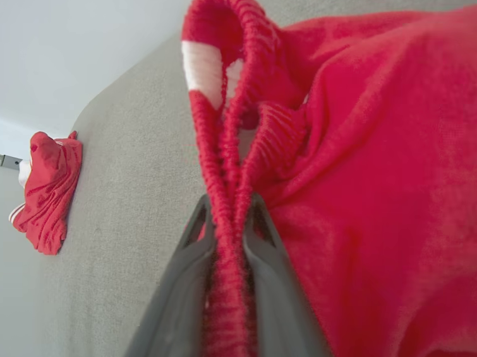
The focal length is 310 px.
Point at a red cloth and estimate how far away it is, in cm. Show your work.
Position in the image: (56, 154)
Edge pixels: (25, 185), (72, 195)
Apparent size = √((72 − 25)² + (195 − 185)²) = 48 px
True size ≈ 7.2 cm
Distance from the camera = focal length × true size / apparent size = 310 × 7.2 / 48 = 46.5 cm
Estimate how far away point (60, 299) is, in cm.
44.2
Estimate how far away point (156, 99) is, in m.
0.364
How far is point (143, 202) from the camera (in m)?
0.319
